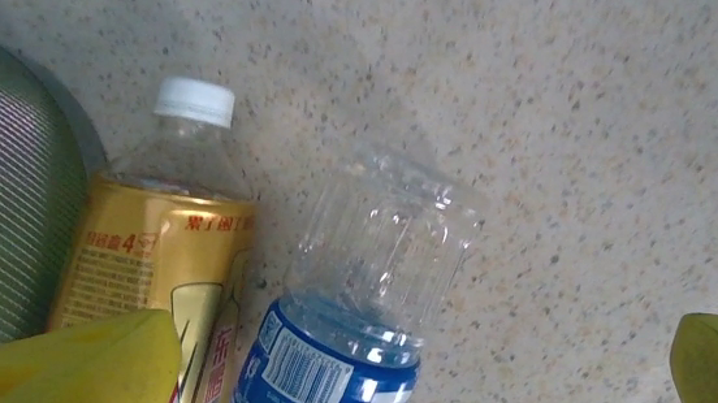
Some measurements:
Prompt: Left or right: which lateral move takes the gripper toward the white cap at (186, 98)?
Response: left

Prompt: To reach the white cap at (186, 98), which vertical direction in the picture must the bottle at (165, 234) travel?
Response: up

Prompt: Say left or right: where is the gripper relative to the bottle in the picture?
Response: right

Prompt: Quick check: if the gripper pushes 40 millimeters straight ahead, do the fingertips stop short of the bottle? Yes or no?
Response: yes

